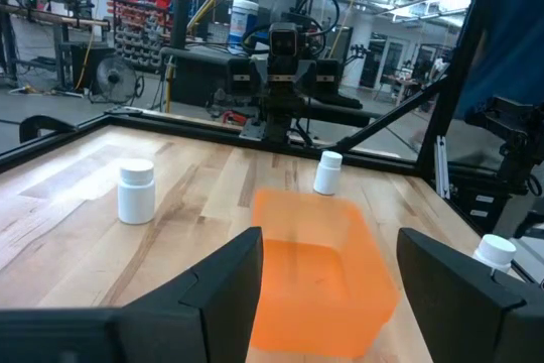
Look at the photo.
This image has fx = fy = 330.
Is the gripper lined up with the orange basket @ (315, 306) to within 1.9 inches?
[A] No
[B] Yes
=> [A] No
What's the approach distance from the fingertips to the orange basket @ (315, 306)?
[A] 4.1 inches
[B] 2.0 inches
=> [A] 4.1 inches
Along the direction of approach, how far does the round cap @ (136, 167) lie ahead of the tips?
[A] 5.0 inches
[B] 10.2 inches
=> [B] 10.2 inches
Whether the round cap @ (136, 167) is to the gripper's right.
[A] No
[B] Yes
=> [A] No
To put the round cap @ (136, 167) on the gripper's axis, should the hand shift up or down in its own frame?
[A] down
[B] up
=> [A] down
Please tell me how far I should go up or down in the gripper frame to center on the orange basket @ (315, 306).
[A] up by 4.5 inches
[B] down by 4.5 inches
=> [B] down by 4.5 inches
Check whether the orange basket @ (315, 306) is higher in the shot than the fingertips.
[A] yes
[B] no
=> [B] no
